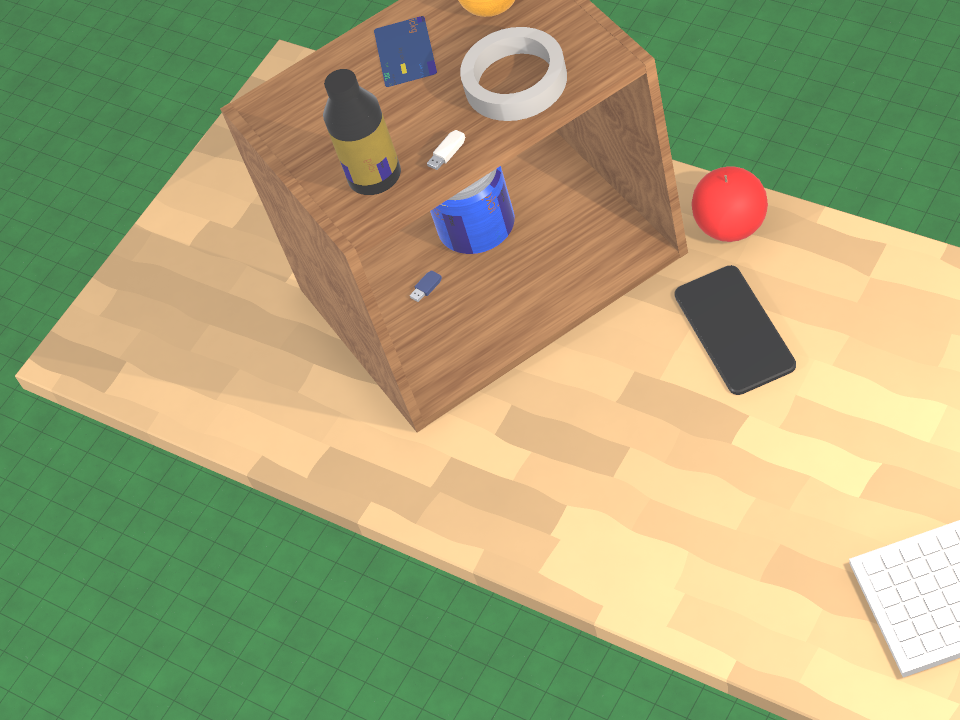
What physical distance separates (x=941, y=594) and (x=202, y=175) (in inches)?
40.74

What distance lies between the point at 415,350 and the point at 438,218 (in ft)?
0.49

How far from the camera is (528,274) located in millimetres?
2153

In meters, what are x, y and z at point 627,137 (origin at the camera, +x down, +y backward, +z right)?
(-0.237, -2.061, 0.157)

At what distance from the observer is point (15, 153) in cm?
371.8

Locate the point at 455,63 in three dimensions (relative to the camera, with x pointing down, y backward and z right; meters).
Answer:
(-0.298, -1.945, -0.025)

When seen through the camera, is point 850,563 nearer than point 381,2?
Yes

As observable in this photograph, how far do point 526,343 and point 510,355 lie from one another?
22mm

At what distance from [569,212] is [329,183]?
0.40 metres

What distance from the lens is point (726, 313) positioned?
6.805 feet

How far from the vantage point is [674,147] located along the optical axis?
3.40m

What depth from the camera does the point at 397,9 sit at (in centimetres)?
200.6

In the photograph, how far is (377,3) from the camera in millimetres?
3763

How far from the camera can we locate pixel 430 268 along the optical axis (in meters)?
2.19

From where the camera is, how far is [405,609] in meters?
2.97

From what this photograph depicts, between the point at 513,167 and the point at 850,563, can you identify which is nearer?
the point at 850,563

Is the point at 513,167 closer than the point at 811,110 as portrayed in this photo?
Yes
